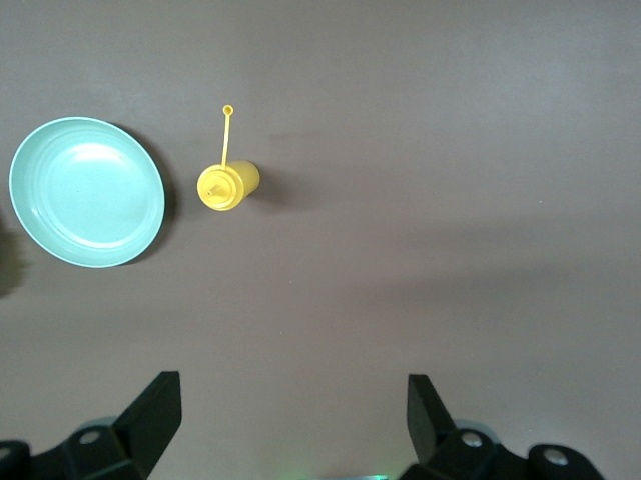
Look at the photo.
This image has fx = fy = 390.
Q: Work out how far the spot at pixel [399, 182] is from the camera's viewpoint.
A: 54.4 centimeters B: 112.9 centimeters
A: A
Q: How far is the spot at pixel [450, 380] from the spot at pixel [426, 415]?
A: 56.0 centimeters B: 26.1 centimeters
A: A
Q: Between the spot at pixel [342, 296] and the spot at pixel [426, 415], which is further from where the shot was taken?
A: the spot at pixel [342, 296] B: the spot at pixel [426, 415]
A: A
Q: What depth does the camera see the spot at pixel [100, 381] at?
A: 59.9 centimeters B: 38.7 centimeters
A: A
Q: What depth does the camera see the spot at pixel [187, 277] at?
A: 56.5 centimeters B: 84.0 centimeters
A: A
Q: Let me know the depth of the spot at pixel [588, 324].
A: 21.6 centimeters B: 60.8 centimeters C: 30.5 centimeters D: 43.1 centimeters
A: B
